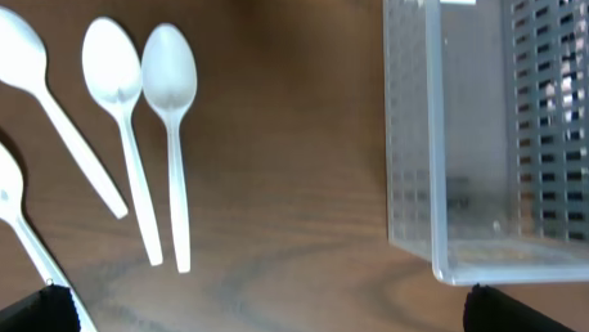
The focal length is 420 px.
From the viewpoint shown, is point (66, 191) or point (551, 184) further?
point (551, 184)

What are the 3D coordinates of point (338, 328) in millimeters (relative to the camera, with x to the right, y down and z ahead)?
(32, 119, 310)

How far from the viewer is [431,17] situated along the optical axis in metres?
0.243

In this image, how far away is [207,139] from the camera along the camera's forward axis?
0.297 meters

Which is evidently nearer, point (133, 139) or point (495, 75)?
point (133, 139)

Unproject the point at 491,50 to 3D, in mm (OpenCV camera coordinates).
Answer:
(161, -94, 350)

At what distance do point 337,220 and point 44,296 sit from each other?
247 millimetres

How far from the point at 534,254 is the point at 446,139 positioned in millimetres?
102

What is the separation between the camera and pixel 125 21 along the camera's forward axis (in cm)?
28.9

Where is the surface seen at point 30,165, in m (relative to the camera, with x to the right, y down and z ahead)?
(-0.178, 0.000, 0.270)

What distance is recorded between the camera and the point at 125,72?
0.282 meters

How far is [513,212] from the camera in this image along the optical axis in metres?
0.345

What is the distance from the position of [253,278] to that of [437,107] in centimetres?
16.8

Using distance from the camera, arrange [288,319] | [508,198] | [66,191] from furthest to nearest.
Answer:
[508,198] > [288,319] > [66,191]

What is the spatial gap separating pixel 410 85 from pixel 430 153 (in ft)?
0.176

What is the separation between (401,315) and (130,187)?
22.1 cm

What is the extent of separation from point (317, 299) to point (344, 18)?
0.213 meters

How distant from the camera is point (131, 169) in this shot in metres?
0.283

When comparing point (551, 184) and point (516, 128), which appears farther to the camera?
point (516, 128)

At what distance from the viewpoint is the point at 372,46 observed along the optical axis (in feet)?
1.081

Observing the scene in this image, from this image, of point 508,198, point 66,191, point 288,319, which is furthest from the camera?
point 508,198

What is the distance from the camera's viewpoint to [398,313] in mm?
320

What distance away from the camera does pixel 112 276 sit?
0.278 meters
